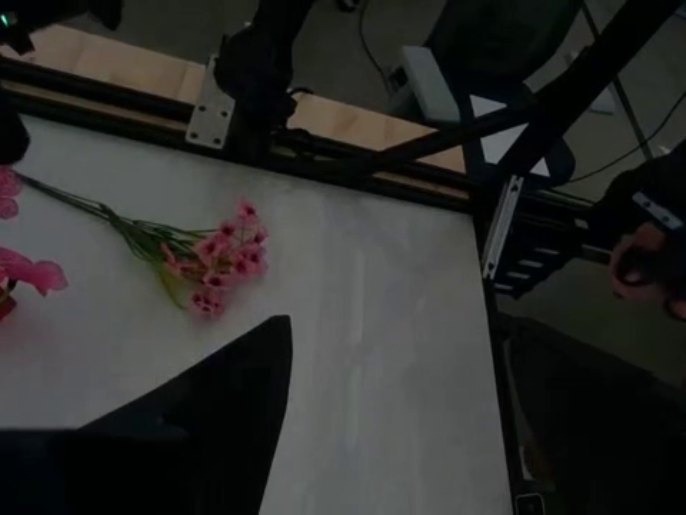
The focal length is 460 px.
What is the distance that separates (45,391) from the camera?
44.4cm

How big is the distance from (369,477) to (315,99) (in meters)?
0.572

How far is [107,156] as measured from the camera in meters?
0.597

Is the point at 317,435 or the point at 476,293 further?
the point at 476,293

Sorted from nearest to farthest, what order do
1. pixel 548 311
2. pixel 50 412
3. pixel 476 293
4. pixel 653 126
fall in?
pixel 50 412, pixel 476 293, pixel 548 311, pixel 653 126

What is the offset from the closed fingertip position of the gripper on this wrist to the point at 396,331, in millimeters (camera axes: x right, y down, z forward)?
(52, 72, 470)

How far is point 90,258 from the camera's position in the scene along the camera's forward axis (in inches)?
20.56

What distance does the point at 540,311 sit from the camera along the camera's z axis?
1707mm

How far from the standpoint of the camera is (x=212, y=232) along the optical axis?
579 mm

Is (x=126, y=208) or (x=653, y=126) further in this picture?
(x=653, y=126)

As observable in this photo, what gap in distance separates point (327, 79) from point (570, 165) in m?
1.113

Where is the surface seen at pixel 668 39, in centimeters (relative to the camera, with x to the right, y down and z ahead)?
(240.3, -161.2, 328.7)

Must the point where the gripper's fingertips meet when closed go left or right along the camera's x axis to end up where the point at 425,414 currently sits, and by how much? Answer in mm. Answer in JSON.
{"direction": "right", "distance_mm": 81}

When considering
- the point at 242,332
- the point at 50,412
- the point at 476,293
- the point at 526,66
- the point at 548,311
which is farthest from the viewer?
the point at 548,311

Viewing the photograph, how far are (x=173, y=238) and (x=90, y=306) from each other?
0.112 m

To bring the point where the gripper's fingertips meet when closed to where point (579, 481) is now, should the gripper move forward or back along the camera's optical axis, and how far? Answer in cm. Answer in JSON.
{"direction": "back", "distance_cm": 3.1}

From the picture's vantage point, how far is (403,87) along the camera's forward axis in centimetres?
117.4

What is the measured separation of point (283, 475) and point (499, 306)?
0.384 metres

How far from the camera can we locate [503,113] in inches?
23.07

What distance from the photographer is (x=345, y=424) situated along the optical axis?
503 mm

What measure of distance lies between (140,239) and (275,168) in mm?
210

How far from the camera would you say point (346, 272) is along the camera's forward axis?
0.605 m

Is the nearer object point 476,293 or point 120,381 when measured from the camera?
point 120,381

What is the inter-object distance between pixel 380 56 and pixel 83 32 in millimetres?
1771

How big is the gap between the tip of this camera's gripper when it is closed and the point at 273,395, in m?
0.035

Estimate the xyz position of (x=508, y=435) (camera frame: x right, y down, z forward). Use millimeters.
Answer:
(195, 210, 533)

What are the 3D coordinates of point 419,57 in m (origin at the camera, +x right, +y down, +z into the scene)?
(0.198, -0.514, 1.186)
